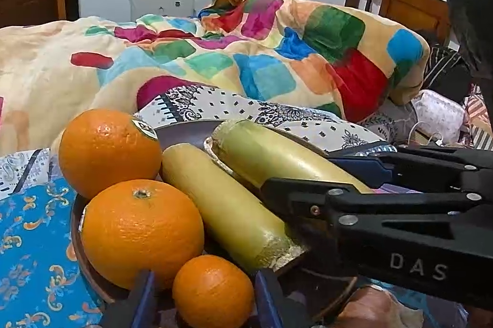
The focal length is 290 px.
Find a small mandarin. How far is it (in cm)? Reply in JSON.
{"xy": [212, 294], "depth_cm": 11.3}
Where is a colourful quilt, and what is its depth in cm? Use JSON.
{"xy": [254, 53], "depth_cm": 55.6}
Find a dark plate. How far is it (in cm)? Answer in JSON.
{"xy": [319, 293], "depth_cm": 14.1}
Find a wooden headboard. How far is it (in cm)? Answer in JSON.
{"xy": [397, 1], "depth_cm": 94.6}
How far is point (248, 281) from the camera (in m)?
0.125
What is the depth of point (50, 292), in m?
0.152
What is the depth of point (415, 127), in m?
0.679
